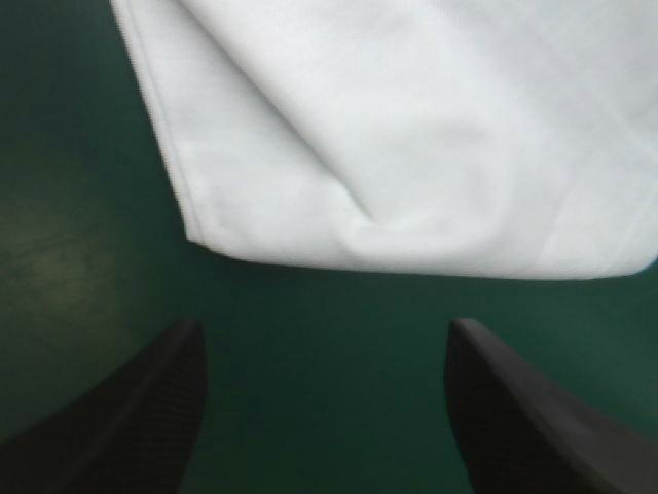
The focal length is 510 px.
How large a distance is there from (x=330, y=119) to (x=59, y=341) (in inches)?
4.68

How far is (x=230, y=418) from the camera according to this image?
0.19 metres

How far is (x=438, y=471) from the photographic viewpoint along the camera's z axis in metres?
0.21

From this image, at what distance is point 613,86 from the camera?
0.620 feet

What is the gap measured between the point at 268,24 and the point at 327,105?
0.03m

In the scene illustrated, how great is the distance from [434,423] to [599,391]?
77 millimetres

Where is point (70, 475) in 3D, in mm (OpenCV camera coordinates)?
(-30, 30, 61)

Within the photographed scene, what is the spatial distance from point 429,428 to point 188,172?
0.14 metres

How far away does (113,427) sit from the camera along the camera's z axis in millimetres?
74

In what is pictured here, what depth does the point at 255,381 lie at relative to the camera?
191mm

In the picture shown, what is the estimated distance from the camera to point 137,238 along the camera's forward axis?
0.560 ft

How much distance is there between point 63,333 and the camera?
175 mm

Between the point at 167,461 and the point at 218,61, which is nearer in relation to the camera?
the point at 167,461

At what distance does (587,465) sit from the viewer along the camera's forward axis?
6.4 centimetres

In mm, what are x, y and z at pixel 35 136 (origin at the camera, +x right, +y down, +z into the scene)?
(-89, -26, 158)

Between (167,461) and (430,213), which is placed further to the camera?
(430,213)
